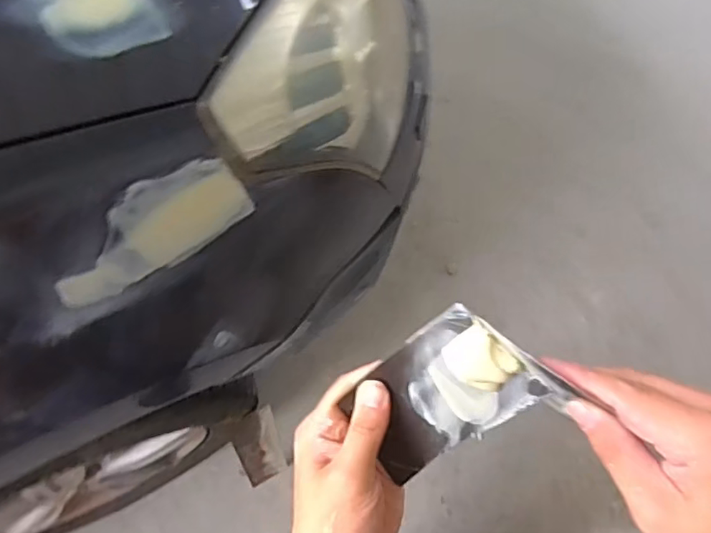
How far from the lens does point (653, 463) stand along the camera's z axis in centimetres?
27.1

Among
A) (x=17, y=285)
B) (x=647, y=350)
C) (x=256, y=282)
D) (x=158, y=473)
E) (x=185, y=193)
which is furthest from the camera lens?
(x=647, y=350)

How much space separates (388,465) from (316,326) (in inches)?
19.37

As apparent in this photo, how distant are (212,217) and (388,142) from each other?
0.301 metres

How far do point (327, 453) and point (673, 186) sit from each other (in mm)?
1662

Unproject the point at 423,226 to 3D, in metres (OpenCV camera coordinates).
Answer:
(0.176, -0.104, 1.480)

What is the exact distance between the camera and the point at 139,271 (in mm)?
520

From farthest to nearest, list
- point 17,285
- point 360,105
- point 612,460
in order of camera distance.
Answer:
point 360,105
point 17,285
point 612,460

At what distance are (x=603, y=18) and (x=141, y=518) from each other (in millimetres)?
1966

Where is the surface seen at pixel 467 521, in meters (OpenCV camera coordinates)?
(0.250, 0.567, 1.278)

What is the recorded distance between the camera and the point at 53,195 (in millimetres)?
436

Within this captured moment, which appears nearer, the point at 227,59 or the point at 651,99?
the point at 227,59

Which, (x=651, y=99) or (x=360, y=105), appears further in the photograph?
(x=651, y=99)

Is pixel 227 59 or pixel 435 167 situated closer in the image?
pixel 227 59

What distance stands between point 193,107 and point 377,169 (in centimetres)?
28.5

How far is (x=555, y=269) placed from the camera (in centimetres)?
162.9

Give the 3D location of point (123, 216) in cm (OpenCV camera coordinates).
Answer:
(-19.3, -4.1, 47.8)

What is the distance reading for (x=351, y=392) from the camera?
359 mm

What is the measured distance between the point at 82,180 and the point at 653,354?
1.502 metres

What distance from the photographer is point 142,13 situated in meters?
0.492

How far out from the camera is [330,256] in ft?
2.999

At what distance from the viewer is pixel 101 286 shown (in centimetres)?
50.5

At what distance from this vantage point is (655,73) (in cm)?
177.2
